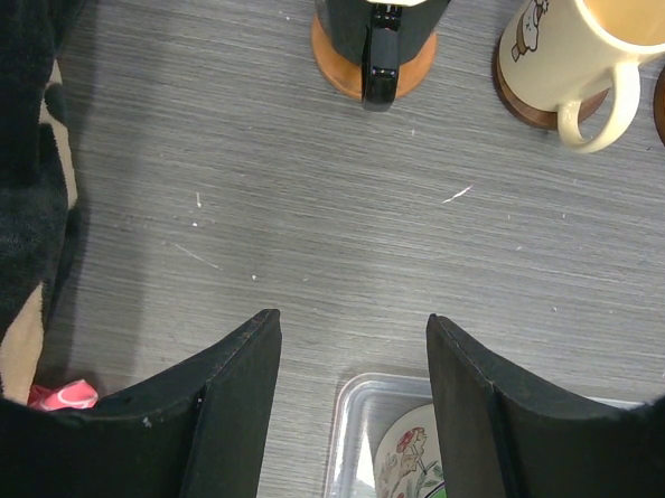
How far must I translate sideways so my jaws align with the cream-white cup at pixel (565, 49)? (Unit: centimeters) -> 11.9cm right, roughly.
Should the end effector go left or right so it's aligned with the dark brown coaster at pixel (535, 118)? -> Right.
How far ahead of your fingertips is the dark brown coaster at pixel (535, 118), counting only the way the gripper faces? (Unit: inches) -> Still 8.1in.
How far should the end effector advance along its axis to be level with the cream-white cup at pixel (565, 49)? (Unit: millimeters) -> Still 172mm.
